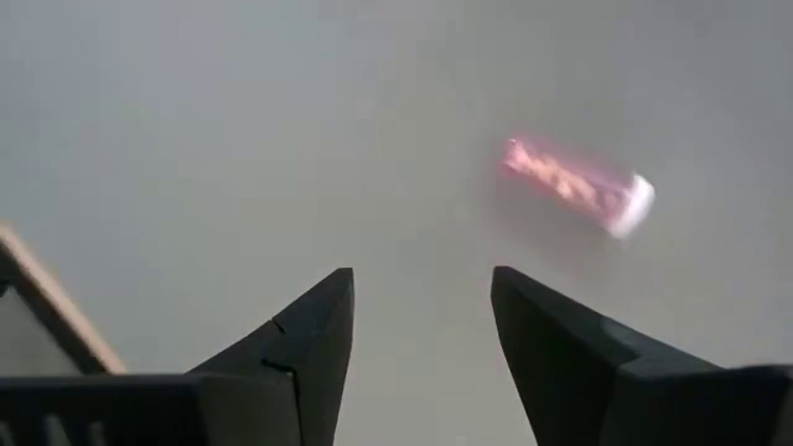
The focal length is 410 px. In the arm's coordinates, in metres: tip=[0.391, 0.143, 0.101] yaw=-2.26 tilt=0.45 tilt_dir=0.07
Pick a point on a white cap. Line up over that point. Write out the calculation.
White cap: at (623, 224)
Spot straight below the gripper: (481, 248)
Offset right in the image: about 0.067 m
Offset up in the image: about 0.013 m
Image right, in the arm's axes = (cos(yaw), sin(yaw)) = (cos(-2.26), sin(-2.26)) = (-0.636, -0.772)
Image up, in the arm's axes = (-sin(yaw), cos(yaw)) = (0.772, -0.636)
Move = offset right * image right + offset up * image up = 0.067 * (-0.636, -0.772) + 0.013 * (0.772, -0.636) = (-0.033, -0.060) m
Goal = tip + move = (0.391, 0.143) + (-0.033, -0.060) = (0.358, 0.083) m
Distance to move = sqrt((-0.033)^2 + (-0.060)^2) = 0.068 m
Lined up to begin with (within 0.02 m)? 0.068 >= 0.02, so no
